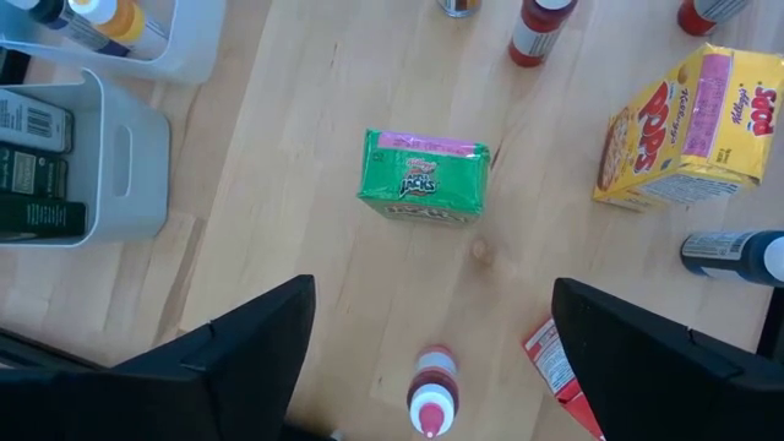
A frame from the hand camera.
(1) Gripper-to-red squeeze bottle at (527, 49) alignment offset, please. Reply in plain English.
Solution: 0.09 m right and 0.08 m up.
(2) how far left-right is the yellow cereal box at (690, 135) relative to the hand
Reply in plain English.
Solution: Best guess: 0.14 m right.
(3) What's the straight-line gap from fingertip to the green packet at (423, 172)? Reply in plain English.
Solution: Distance is 0.12 m.
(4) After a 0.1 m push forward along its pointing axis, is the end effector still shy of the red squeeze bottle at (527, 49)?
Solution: yes
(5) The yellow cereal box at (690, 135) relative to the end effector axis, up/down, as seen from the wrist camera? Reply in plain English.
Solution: Offset is 0.03 m up.
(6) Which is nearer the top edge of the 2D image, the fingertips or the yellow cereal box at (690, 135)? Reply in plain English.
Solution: The yellow cereal box at (690, 135) is nearer the top of the 2D image than the fingertips.
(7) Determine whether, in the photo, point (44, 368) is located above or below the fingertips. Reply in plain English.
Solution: In the photo, point (44, 368) is below the fingertips.
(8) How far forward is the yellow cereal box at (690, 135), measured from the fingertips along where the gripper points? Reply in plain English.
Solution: Around 0.11 m to go.
